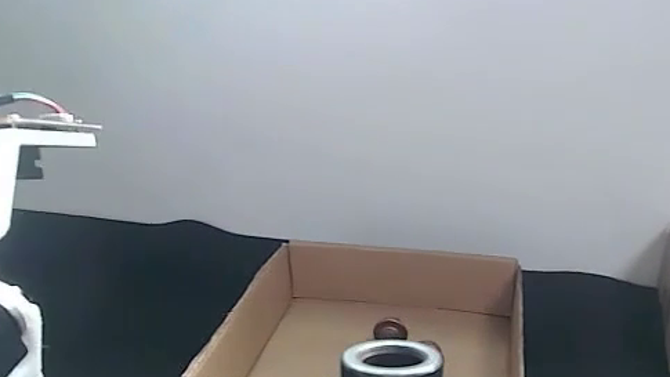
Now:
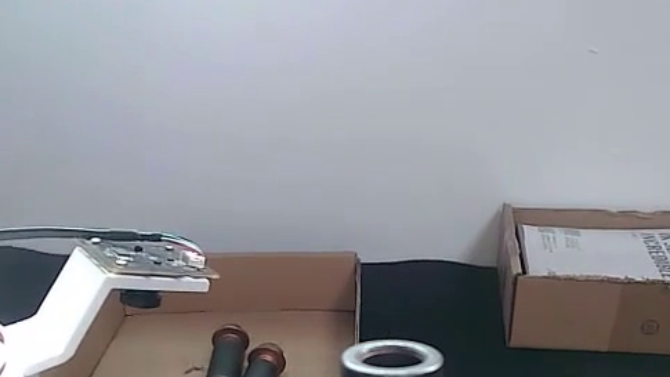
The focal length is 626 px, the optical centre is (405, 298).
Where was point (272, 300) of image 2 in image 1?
[429, 298]
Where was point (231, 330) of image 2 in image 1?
[391, 323]
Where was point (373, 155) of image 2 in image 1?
[542, 163]
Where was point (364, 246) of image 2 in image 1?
[519, 253]
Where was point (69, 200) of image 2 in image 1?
[250, 186]
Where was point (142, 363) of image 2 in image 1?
[308, 345]
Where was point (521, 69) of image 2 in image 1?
out of view
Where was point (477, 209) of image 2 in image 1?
[644, 226]
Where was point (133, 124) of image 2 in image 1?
[316, 120]
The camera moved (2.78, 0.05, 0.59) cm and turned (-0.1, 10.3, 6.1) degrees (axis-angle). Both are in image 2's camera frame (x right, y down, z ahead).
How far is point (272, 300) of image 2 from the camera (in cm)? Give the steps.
Match in image 1: (429, 298)
Lens distortion: small
Without the rotation = (429, 298) rotated by (0.1, -10.3, -6.1) degrees = (316, 300)
Shift in x = 316 - 272 = 44 px
Pixels from centre = 316 - 405 = -89 px
Depth = (focal length * move right - pixels from centre * move ahead) / shift = (626 * 2.78 - (-89) * 0.59) / 44 = (1740.28 - (-52.51)) / 44 = 1792.79 / 44 = 40.7 cm
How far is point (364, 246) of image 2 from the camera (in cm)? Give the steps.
Match in image 1: (519, 253)
Lens distortion: small
Without the rotation = (519, 253) rotated by (0.1, -10.3, -6.1) degrees = (400, 247)
Shift in x = 400 - 364 = 36 px
Pixels from centre = 400 - 405 = -5 px
Depth = (focal length * move right - pixels from centre * move ahead) / shift = (626 * 2.78 - (-5) * 0.59) / 36 = (1740.28 - (-2.95)) / 36 = 1743.23 / 36 = 48.4 cm
